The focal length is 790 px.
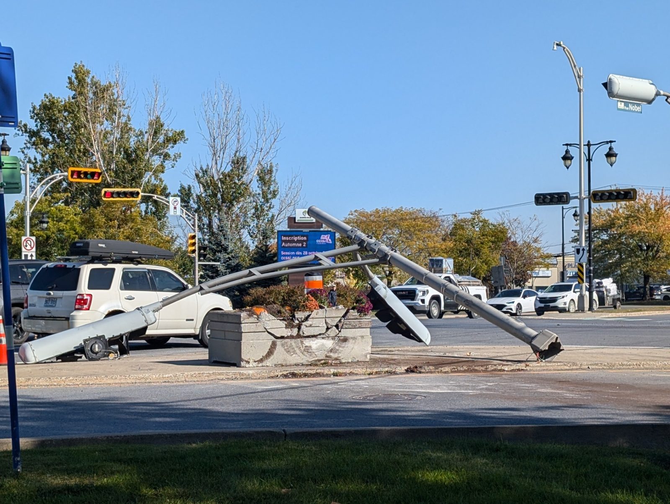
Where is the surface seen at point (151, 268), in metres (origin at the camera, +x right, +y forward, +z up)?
(-4.02, 17.30, -0.37)

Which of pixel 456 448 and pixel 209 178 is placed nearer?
pixel 456 448

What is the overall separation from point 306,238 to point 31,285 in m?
20.9

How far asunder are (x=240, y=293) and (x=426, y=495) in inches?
1352

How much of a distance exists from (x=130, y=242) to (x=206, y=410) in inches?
345

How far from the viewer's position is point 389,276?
6184cm

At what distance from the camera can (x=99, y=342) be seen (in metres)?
13.5

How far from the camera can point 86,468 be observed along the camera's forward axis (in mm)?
5371

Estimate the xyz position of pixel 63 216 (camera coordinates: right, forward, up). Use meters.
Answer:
(-16.04, 46.62, 2.12)

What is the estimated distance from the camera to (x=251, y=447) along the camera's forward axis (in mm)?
6070

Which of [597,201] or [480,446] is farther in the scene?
[597,201]

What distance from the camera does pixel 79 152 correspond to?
184ft

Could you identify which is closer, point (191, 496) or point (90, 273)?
point (191, 496)

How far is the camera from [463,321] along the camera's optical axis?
97.1 feet

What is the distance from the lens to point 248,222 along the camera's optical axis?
147ft

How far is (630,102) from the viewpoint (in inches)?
591

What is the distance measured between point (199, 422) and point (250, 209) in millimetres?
37107

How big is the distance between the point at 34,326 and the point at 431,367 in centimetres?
836

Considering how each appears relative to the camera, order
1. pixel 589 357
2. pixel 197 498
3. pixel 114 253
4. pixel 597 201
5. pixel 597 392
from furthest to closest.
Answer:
pixel 597 201, pixel 114 253, pixel 589 357, pixel 597 392, pixel 197 498

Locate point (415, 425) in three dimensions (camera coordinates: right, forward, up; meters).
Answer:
(0.77, 7.62, -1.67)

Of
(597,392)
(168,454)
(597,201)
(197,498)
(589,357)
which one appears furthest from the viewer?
(597,201)

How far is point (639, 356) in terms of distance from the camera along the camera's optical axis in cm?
1441

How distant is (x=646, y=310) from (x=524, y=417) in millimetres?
36376
